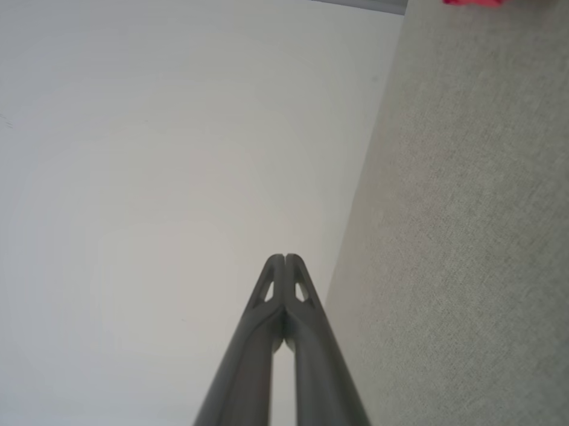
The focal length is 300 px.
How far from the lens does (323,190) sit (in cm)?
57.3

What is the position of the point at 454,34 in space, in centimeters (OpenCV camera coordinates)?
(12.2, -12.8, 20.9)

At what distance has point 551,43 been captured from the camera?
13.4 centimetres

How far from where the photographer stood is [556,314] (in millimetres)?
125

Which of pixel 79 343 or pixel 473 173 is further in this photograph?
pixel 79 343

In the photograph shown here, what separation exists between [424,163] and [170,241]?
484 millimetres

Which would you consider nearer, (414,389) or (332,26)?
(414,389)

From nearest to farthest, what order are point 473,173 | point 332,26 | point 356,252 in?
point 473,173 < point 356,252 < point 332,26

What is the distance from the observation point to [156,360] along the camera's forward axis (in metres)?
0.673

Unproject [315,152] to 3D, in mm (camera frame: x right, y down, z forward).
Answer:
(58, -110, 546)

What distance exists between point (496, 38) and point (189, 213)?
506mm

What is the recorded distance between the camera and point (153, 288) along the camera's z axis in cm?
60.0

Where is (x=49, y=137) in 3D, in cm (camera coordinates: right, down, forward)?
(-40.1, -13.0, 49.6)

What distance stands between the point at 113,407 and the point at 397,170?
0.852 metres

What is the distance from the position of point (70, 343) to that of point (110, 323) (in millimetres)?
112

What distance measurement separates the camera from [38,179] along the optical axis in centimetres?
51.4

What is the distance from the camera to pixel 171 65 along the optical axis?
48.5 centimetres

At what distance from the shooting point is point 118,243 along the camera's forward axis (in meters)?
0.563

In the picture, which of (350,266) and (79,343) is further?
(79,343)

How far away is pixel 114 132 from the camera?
0.506 m

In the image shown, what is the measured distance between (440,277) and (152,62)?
1.690ft

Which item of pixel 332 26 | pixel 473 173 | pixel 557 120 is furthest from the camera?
pixel 332 26

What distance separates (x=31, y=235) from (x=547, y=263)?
0.721 meters
